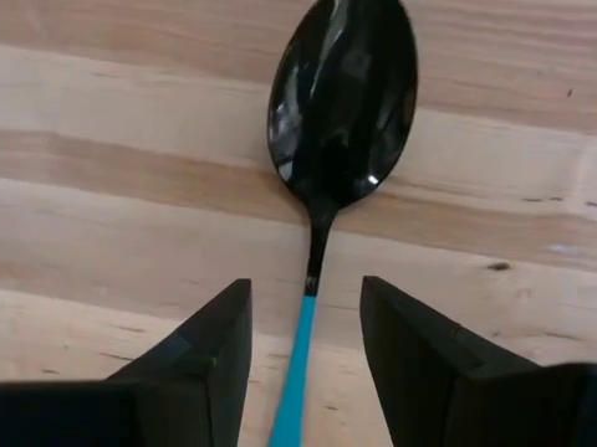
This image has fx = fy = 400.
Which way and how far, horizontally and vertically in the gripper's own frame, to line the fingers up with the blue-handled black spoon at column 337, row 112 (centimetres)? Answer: right 1.0 / up 4.6
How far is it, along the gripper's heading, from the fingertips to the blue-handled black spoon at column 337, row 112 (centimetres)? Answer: 2.0
